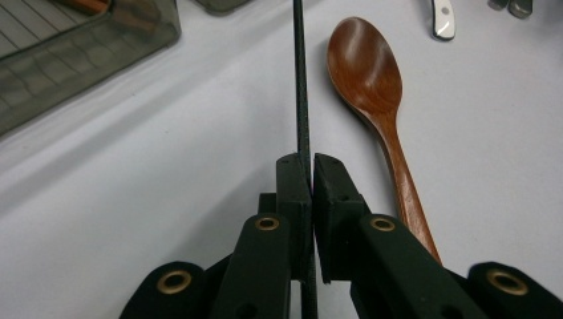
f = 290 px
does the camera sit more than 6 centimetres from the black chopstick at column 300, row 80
yes
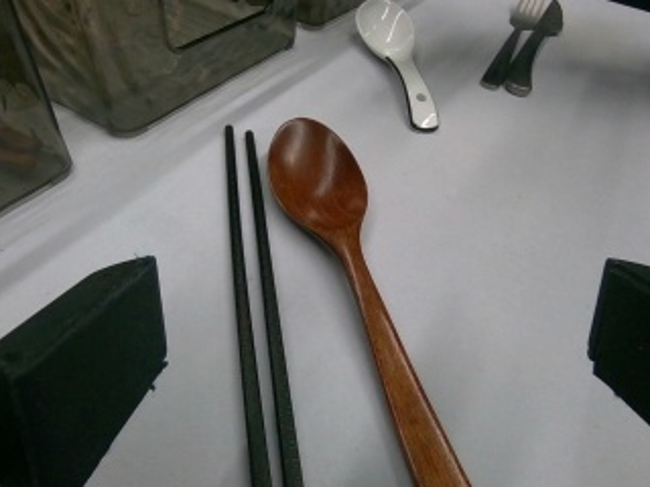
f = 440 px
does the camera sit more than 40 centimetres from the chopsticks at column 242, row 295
no
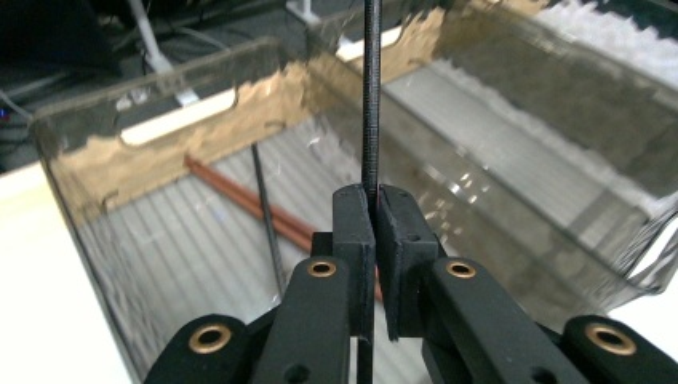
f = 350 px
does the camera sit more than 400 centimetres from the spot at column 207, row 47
no
